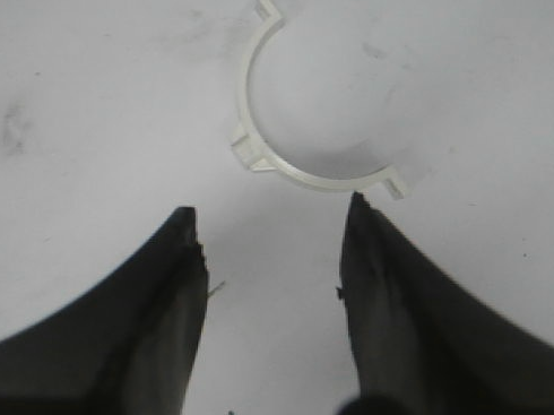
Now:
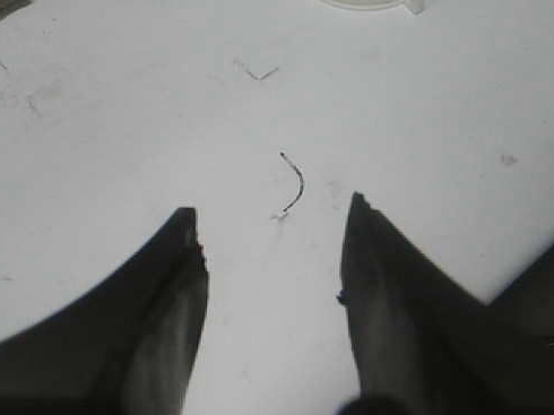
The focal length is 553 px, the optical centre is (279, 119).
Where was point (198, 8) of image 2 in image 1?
[113, 185]
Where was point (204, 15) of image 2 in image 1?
[121, 196]
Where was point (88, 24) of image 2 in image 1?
out of view
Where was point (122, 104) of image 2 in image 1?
hidden
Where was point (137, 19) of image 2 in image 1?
[29, 204]
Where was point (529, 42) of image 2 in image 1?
[526, 245]
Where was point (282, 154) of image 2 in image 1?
out of view
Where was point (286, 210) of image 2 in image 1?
out of view
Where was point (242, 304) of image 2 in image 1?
out of view
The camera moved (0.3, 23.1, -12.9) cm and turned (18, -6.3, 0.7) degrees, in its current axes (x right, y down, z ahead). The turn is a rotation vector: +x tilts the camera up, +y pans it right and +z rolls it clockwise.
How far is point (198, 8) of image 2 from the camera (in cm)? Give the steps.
In image 1: (113, 185)
Lens distortion: small
With the camera's turn undone = (113, 185) rotated by (-18, 6.3, -0.7) degrees = (168, 372)
Shift in y = 372 - 8 = 364 px
Pixels from centre = 372 - 119 = 253 px
Depth = (focal length × move down - pixels from centre × move ahead) / shift = (553 × 23.1 - 253 × (-12.9)) / 364 = (12774.3 - (-3263.7)) / 364 = 16038 / 364 = 44.1 cm
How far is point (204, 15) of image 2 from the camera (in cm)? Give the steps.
In image 1: (121, 196)
Lens distortion: small
With the camera's turn undone = (121, 196) rotated by (-18, 6.3, -0.7) degrees = (175, 385)
Shift in y = 385 - 15 = 370 px
Pixels from centre = 385 - 119 = 266 px
Depth = (focal length × move down - pixels from centre × move ahead) / shift = (553 × 23.1 - 266 × (-12.9)) / 370 = (12774.3 - (-3431.4)) / 370 = 16205.7 / 370 = 43.8 cm
